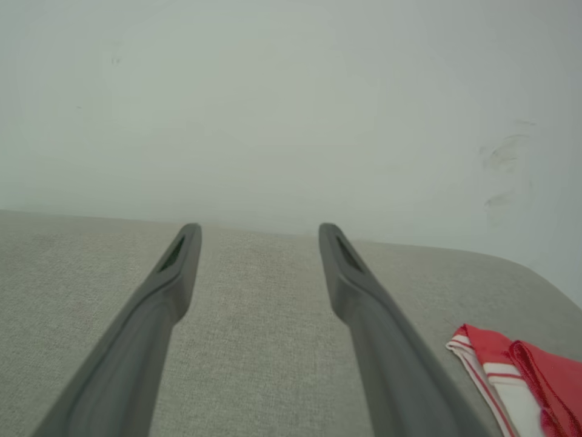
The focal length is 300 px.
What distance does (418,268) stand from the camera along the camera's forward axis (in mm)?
406

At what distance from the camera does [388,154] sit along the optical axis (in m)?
0.586

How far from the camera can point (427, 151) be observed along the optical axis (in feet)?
1.897

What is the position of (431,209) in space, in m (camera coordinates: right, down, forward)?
(0.279, -0.018, 0.626)

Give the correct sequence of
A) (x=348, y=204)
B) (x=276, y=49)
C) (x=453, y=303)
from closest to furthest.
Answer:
(x=453, y=303) < (x=276, y=49) < (x=348, y=204)

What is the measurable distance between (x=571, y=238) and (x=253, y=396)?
71.5 centimetres

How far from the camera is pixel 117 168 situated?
2.100 feet

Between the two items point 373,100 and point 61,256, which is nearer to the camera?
point 61,256

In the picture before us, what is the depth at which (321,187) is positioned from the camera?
0.624 metres

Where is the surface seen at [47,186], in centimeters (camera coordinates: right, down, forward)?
(-61.8, -8.3, 67.8)

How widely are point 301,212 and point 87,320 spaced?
45.9 cm

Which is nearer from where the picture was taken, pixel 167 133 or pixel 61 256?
pixel 61 256

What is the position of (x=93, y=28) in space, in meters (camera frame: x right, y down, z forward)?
(-0.382, -0.371, 0.521)

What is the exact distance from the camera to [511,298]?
369 millimetres

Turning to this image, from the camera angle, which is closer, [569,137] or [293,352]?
[293,352]

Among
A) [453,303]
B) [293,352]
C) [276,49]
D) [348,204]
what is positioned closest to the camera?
[293,352]

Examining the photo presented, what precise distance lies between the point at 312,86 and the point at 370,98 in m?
0.105

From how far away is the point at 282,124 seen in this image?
0.576 meters

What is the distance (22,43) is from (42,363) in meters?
0.686

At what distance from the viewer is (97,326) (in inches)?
10.10

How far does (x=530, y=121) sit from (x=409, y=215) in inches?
9.91

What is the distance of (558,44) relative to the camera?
49.2 cm

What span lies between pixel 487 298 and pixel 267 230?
1.391 ft
